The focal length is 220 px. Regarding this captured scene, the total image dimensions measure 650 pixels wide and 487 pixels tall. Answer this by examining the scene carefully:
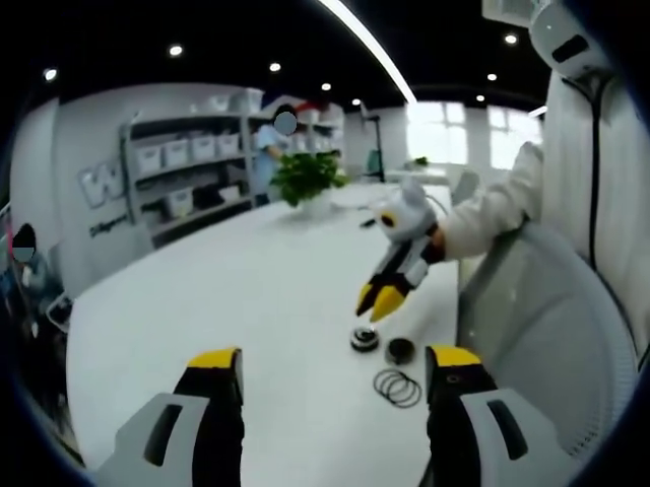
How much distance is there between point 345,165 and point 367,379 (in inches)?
200.37

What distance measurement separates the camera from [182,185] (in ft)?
6.995

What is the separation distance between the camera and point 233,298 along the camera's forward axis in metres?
0.436

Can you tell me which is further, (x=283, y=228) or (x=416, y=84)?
(x=416, y=84)

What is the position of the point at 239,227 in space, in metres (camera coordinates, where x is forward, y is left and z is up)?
(0.988, 0.444, 0.103)

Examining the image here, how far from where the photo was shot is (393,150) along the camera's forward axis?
14.908 feet

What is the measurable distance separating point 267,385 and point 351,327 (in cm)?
16.2

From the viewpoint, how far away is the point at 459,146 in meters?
3.764

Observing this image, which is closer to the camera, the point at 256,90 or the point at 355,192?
the point at 355,192

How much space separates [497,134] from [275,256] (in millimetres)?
5255

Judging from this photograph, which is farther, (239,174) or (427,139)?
(427,139)

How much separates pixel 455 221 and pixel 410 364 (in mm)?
221

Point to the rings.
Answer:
(397,386)

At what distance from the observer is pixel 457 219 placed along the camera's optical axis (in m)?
0.294

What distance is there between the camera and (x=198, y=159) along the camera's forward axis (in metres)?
1.800

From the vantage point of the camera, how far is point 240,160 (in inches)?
105.79

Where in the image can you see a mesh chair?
(548, 334)

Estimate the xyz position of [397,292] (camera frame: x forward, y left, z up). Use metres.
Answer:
(0.255, -0.083, -0.054)

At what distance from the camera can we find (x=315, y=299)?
0.415 metres
